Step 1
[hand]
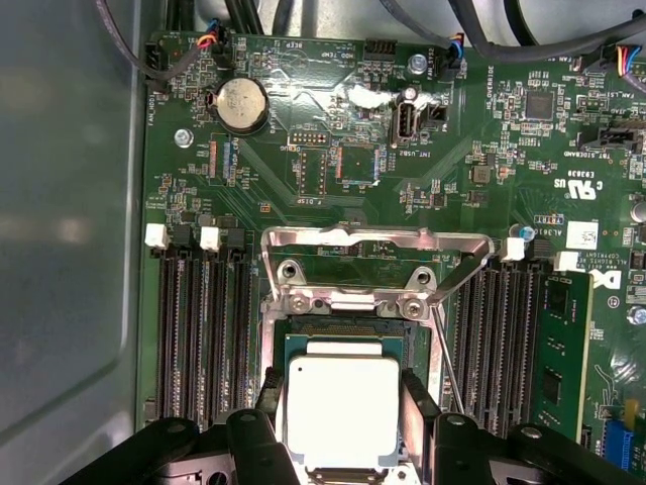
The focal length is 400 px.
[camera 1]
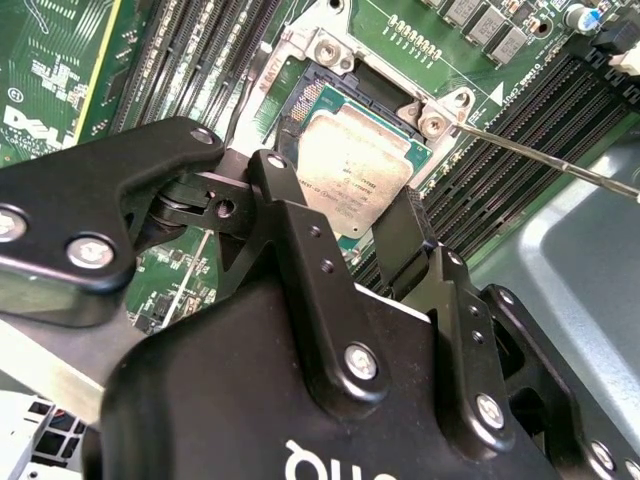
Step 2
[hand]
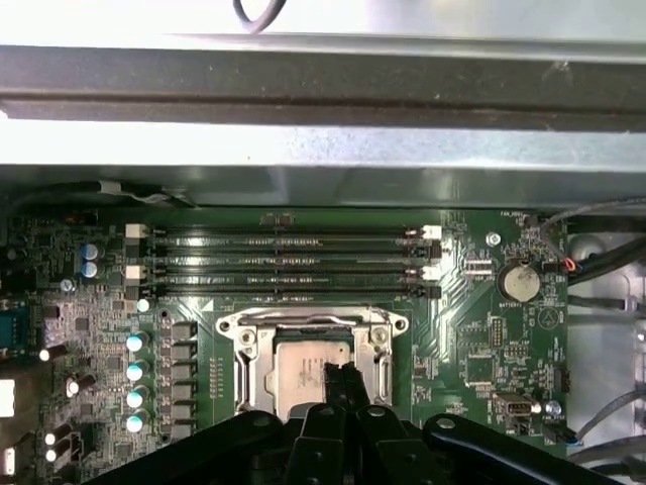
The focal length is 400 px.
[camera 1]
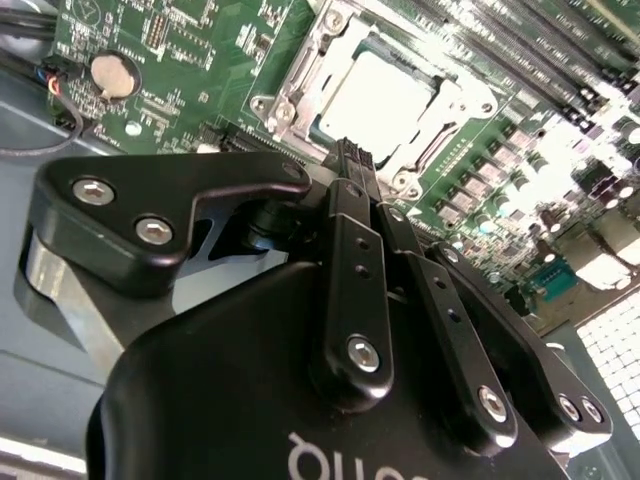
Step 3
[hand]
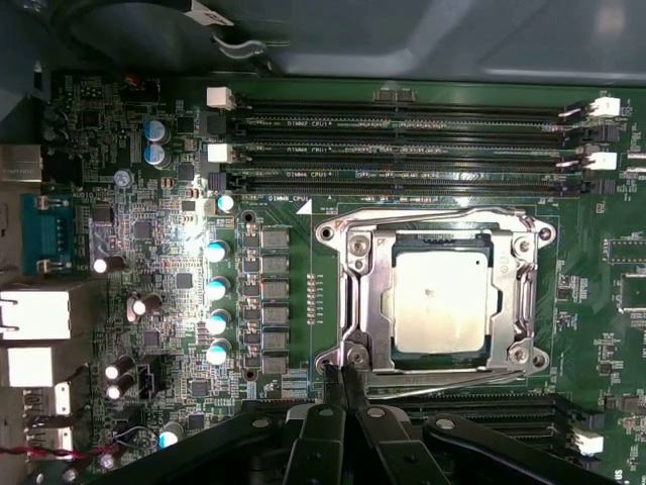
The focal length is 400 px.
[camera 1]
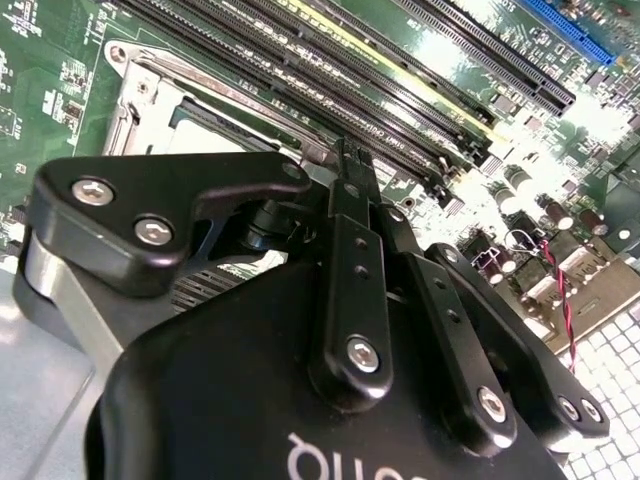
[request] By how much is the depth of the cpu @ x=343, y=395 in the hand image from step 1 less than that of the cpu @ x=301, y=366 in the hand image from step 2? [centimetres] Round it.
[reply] 6 cm
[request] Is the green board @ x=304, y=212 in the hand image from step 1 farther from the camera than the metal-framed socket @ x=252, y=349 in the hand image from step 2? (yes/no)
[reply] no
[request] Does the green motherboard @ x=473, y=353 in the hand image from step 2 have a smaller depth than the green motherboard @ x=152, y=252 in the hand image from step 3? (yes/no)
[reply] no
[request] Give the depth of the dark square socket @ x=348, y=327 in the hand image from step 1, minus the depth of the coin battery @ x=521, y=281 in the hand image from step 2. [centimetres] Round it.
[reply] -6 cm
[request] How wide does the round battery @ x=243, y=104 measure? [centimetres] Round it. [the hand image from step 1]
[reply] 2 cm
